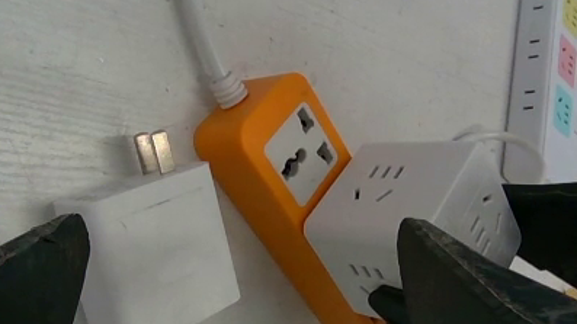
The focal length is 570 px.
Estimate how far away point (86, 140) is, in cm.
21.5
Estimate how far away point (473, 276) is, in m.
0.100
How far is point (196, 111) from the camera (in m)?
0.248
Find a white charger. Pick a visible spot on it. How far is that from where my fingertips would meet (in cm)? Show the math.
Where the fingertips would meet: pixel (240, 231), depth ~ 14.9 cm
White charger: pixel (444, 183), depth ~ 21.9 cm
Ahead = object depth - fingertip depth = 21.9 - 14.9 = 7.0 cm
Right of the fingertips ~ 7.6 cm
Down from the fingertips ~ -1.0 cm
Distance = sqrt(ahead**2 + right**2 + down**2) = sqrt(7.0**2 + 7.6**2 + (-1.0)**2) = 10.4 cm
